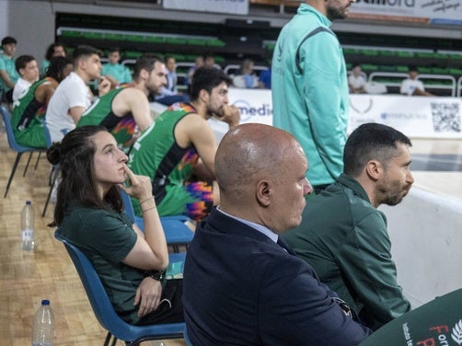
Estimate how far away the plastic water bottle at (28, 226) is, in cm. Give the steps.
Edge pixels: (27, 200), (27, 251)
Real size ≈ 38.6 cm
Size in pixels = 251 - 200 = 51 px
Focal length ≈ 780 px
Distance = focal length · real size / size in pixels = 780 · 38.6 / 51 = 590.4 cm
